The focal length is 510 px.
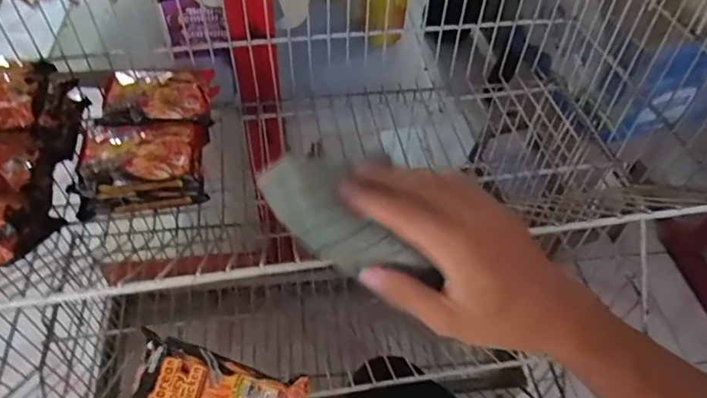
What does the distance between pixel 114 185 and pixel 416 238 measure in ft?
1.258

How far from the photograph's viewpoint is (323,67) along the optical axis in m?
0.728

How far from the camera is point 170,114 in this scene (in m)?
0.610

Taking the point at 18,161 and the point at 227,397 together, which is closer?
the point at 227,397

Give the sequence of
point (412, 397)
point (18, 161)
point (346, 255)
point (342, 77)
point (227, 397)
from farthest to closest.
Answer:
point (342, 77) → point (412, 397) → point (18, 161) → point (346, 255) → point (227, 397)

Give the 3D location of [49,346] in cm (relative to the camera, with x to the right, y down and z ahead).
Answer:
(-49.5, 23.9, 81.8)

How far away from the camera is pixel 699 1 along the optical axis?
532 millimetres

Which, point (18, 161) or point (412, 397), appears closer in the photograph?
point (18, 161)

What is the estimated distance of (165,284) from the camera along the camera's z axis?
0.380m

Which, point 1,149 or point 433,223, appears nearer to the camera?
point 433,223

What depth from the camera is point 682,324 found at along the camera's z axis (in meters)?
1.328

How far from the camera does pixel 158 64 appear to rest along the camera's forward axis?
28.81 inches

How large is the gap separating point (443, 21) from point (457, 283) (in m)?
0.486

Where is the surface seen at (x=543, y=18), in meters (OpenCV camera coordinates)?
(0.267, -0.254, 0.714)

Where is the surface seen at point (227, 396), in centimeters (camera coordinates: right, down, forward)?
(-7.4, 11.5, 30.0)

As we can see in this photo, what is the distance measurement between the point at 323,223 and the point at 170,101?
39.5 centimetres

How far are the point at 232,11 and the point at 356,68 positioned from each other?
0.640 ft

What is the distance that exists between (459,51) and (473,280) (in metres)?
0.508

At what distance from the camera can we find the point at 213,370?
302mm

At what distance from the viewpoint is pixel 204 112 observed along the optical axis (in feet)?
2.064

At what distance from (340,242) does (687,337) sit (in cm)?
135.3

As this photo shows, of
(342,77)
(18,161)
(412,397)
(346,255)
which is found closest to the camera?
(346,255)

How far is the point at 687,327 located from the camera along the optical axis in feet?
4.359
